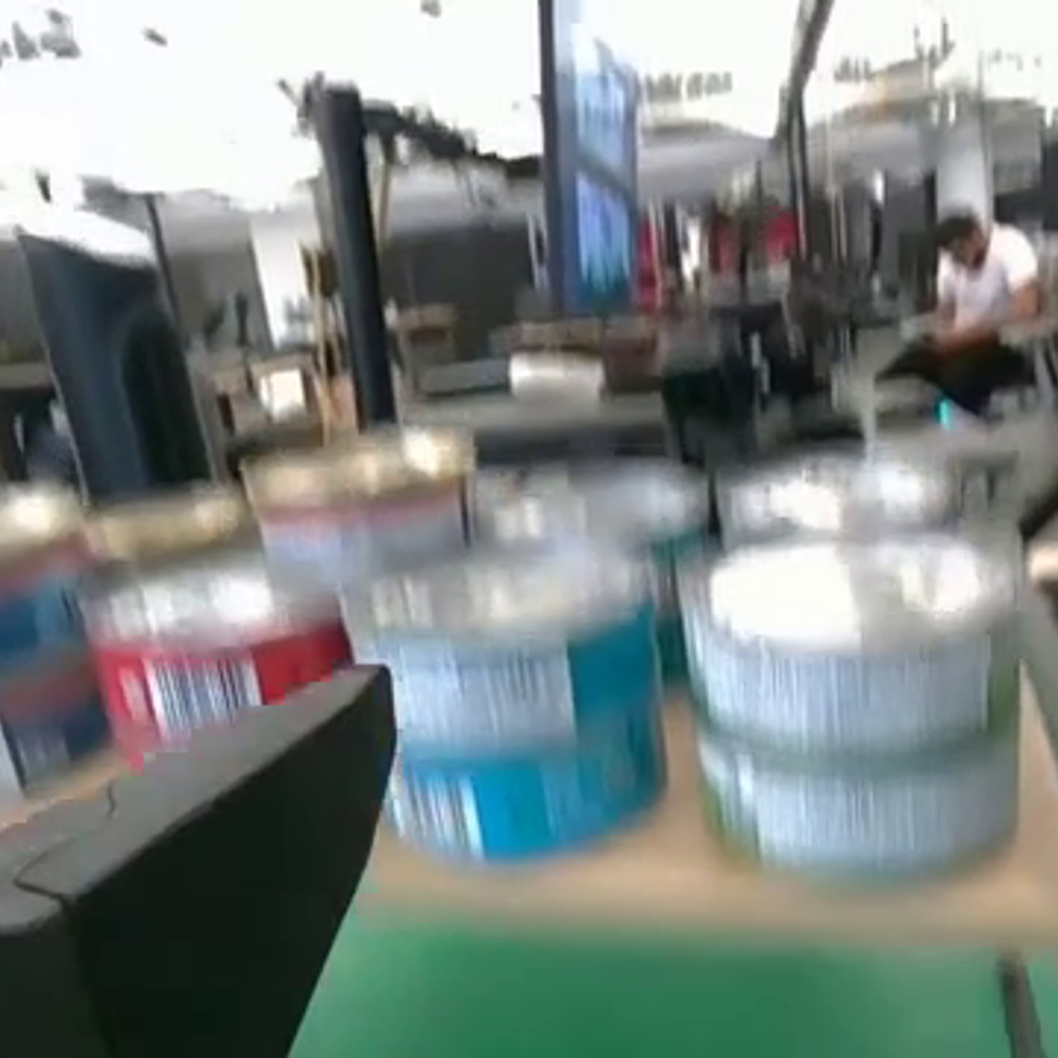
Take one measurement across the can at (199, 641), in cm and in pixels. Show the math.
Actual size ≈ 6.6 cm
Edges: (100, 685), (326, 585)
Apparent size = sqrt((326 - 100)^2 + (685 - 585)^2) = 247 px
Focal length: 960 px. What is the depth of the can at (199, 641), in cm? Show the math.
Distance = focal length * actual size / apparent size = 960 * 6.6 / 247 = 25.7 cm
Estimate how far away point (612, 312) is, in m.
1.286
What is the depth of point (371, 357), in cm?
110.1
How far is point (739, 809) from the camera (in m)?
0.233
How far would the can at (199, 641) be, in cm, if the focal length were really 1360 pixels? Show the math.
Distance = focal length * actual size / apparent size = 1360 * 6.6 / 247 = 36.3 cm
